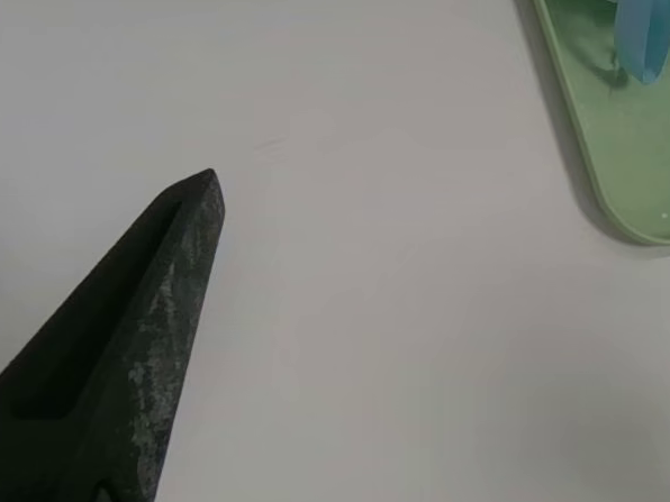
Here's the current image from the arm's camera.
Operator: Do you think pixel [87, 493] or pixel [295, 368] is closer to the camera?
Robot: pixel [87, 493]
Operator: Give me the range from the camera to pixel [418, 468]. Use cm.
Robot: 31.7 centimeters
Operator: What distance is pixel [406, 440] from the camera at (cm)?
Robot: 31.9 centimeters
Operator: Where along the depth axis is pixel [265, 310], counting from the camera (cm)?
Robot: 33.1 centimeters
